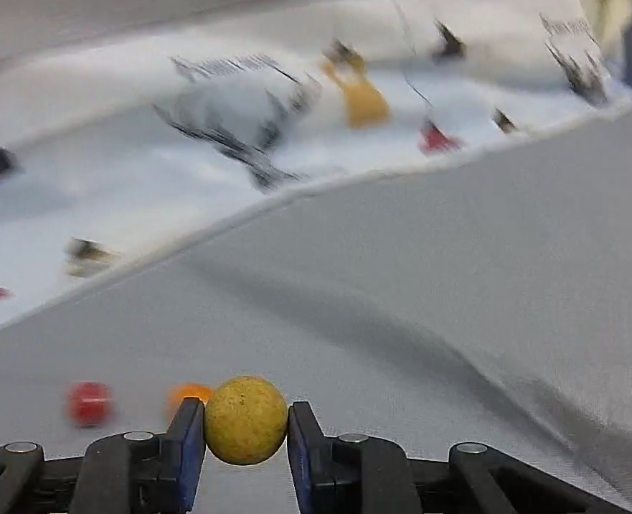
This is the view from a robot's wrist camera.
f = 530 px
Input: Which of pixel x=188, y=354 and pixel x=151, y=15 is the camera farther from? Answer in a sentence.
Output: The more distant is pixel x=151, y=15.
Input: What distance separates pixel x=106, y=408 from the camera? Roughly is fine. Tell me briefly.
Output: Estimated at 334 millimeters.
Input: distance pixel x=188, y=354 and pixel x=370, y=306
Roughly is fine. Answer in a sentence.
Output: I get 138 millimeters.
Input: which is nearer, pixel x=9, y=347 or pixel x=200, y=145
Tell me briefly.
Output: Pixel x=9, y=347.
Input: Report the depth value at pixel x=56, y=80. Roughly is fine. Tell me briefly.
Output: About 507 millimeters from the camera.
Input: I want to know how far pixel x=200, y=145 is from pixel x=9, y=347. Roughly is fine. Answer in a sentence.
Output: I get 308 millimeters.
